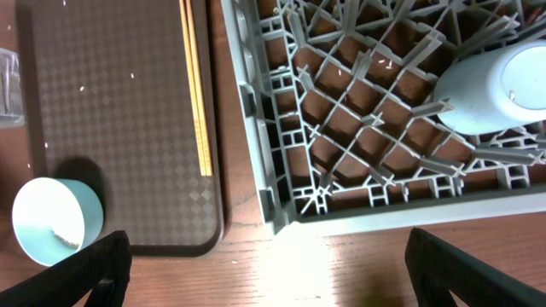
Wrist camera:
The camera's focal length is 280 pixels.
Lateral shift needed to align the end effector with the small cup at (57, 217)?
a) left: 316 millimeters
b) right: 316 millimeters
a
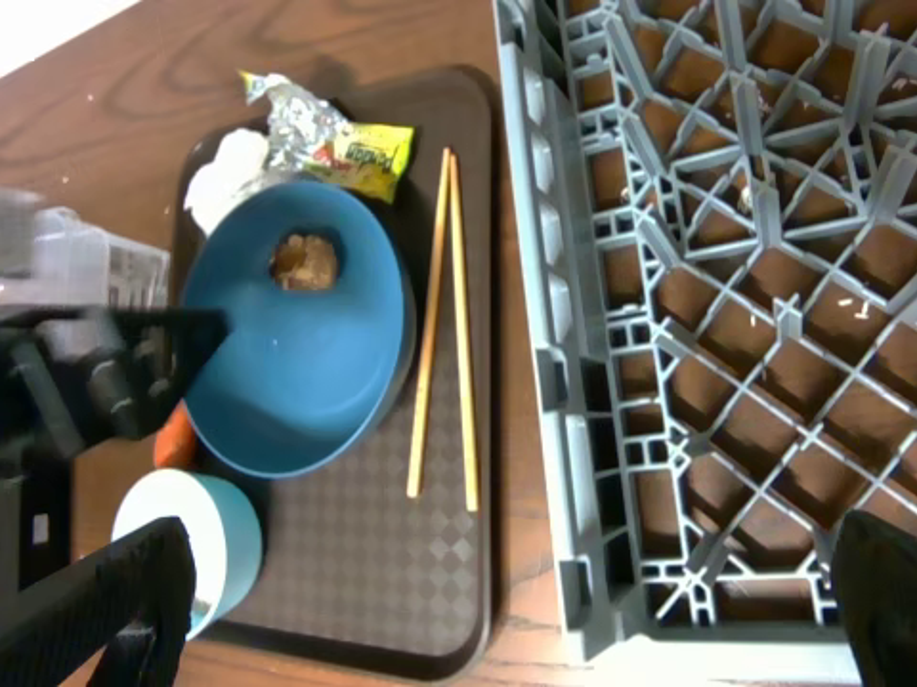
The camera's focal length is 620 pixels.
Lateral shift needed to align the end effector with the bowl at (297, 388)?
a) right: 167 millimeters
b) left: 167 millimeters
b
